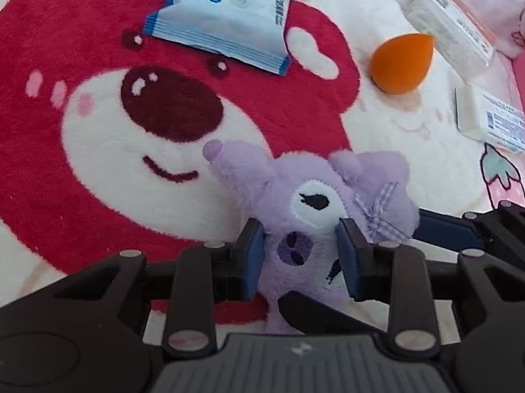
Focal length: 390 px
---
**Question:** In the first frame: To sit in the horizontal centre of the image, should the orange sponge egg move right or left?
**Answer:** Left.

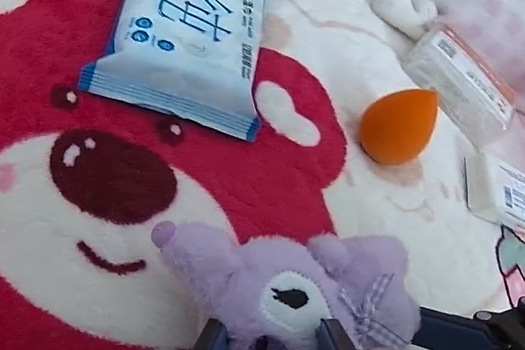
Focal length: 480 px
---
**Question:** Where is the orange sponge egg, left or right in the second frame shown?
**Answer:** Right.

